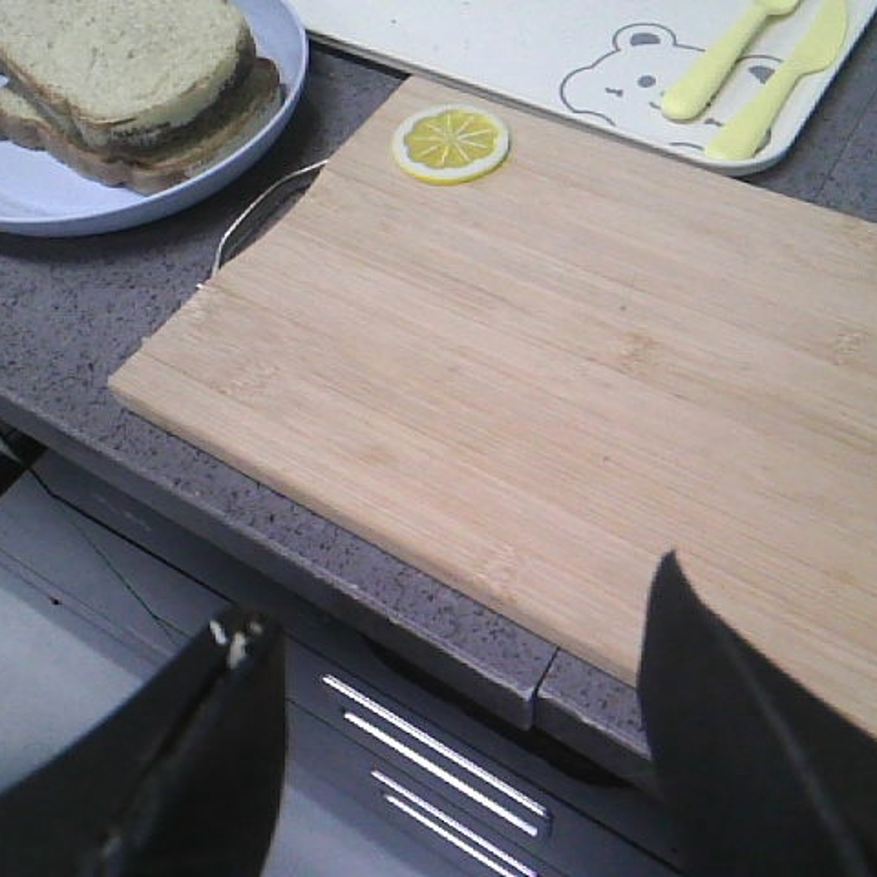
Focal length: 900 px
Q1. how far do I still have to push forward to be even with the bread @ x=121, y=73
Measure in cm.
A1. 36.6 cm

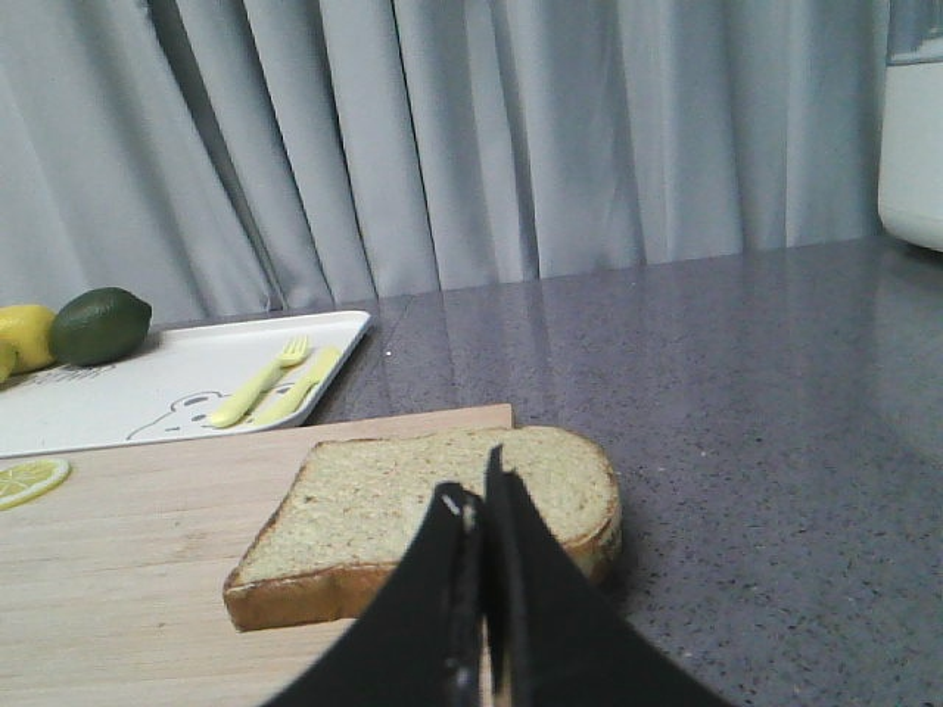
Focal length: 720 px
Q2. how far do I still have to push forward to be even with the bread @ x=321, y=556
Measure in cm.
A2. 12.0 cm

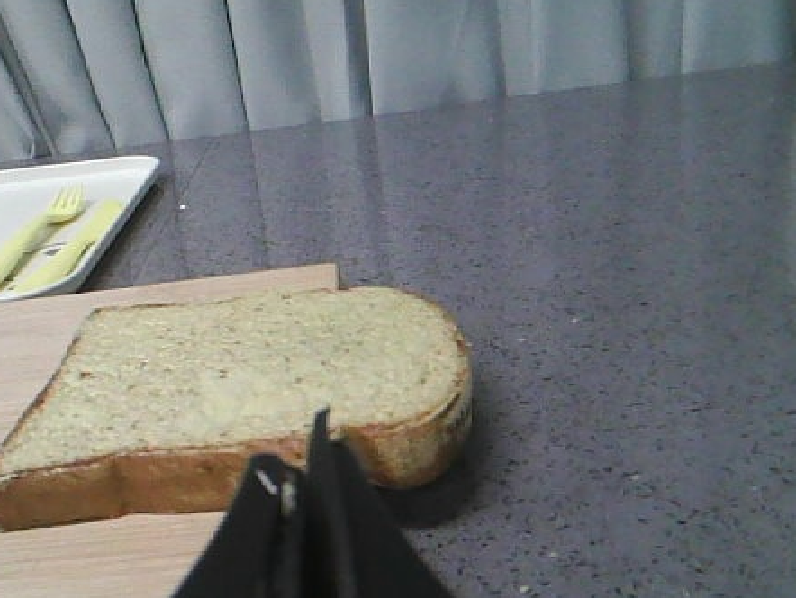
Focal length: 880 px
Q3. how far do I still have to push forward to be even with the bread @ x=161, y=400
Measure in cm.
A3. 15.0 cm

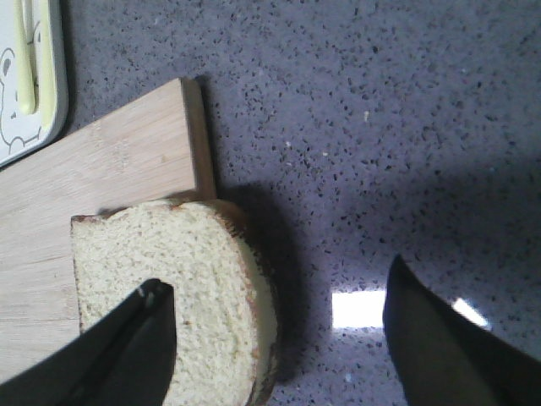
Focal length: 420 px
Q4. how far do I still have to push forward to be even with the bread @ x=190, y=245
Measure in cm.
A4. 8.4 cm

